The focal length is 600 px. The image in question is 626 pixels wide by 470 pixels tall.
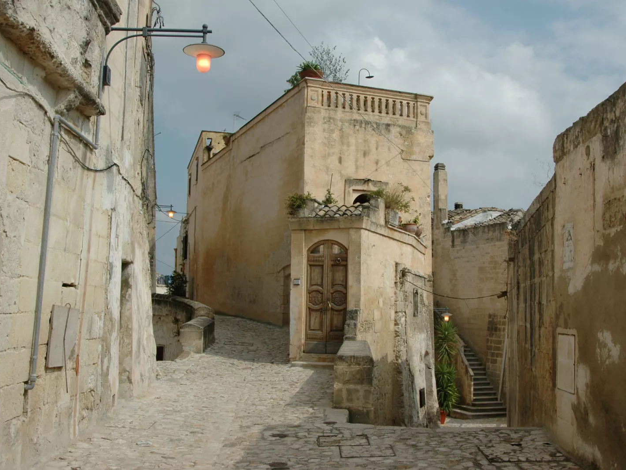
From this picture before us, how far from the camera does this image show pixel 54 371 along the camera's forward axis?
5.55 meters

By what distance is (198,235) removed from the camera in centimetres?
2636

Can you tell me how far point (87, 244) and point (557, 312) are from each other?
5171 mm

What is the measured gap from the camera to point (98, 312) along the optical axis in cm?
688

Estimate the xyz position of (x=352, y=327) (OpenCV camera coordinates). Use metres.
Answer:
(0.73, 1.70, 11.00)

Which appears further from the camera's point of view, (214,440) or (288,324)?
(288,324)

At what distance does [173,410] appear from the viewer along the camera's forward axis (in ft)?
26.3

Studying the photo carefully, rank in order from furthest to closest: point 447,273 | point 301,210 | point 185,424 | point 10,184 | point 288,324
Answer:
1. point 447,273
2. point 288,324
3. point 301,210
4. point 185,424
5. point 10,184

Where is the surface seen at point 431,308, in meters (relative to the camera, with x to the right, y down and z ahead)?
(3.46, 2.13, 17.42)

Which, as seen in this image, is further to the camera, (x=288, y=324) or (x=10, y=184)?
(x=288, y=324)

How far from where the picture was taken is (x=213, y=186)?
24.5 meters

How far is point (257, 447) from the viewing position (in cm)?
631

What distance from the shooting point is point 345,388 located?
8.40 m

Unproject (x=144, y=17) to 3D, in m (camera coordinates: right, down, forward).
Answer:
(-2.77, -3.58, 9.94)

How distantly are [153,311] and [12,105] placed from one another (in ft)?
47.1

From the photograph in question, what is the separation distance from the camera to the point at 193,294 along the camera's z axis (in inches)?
1035

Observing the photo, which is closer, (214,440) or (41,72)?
(41,72)

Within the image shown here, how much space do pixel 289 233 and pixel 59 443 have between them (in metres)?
11.7

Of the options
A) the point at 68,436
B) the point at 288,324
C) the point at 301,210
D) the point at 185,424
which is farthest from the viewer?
the point at 288,324

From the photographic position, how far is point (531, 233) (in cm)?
831

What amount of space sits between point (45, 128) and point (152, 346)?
18.6 ft

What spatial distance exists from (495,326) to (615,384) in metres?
16.8

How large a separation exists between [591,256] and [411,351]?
29.0 ft
